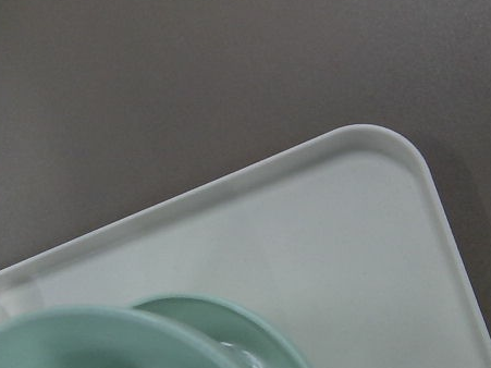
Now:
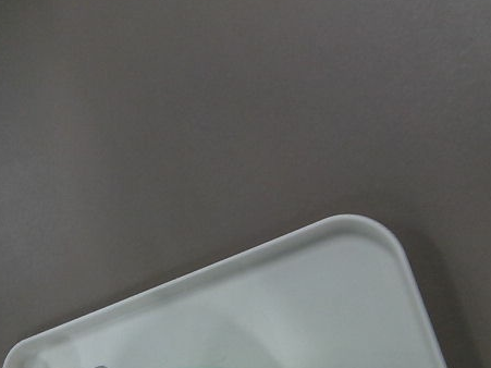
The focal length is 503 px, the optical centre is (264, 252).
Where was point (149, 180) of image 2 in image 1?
[130, 93]
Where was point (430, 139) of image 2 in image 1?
[463, 37]
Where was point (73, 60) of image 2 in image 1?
out of view
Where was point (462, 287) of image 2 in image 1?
out of view
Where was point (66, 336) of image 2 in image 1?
[29, 276]
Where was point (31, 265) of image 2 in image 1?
out of view
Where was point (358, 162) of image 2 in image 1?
[377, 66]
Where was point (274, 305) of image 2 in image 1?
[273, 234]
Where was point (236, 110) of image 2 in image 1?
[235, 9]
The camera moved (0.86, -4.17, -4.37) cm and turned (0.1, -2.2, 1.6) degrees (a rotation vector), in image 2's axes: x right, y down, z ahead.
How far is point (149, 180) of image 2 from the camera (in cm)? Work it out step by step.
In image 1: (130, 93)
Lens distortion: small
With the camera's turn undone = (130, 93) rotated by (-0.1, 2.2, -1.6) degrees = (146, 99)
Parallax in y = 99 - 180 = -81 px
Pixels from centre = 99 - 252 = -153 px
Depth = (focal length * move down - pixels from centre * move ahead) / parallax = (503 * (-4.17) - (-153) * (-4.37)) / (-81) = (-2097.51 - 668.61) / (-81) = -2766.12 / (-81) = 34.1 cm
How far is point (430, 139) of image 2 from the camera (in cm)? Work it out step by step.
In image 1: (463, 37)
Lens distortion: small
With the camera's turn undone = (463, 37) rotated by (-0.1, 2.2, -1.6) degrees = (479, 29)
Parallax in y = 29 - 139 = -110 px
Pixels from centre = 29 - 252 = -223 px
Depth = (focal length * move down - pixels from centre * move ahead) / parallax = (503 * (-4.17) - (-223) * (-4.37)) / (-110) = (-2097.51 - 974.51) / (-110) = -3072.02 / (-110) = 27.9 cm
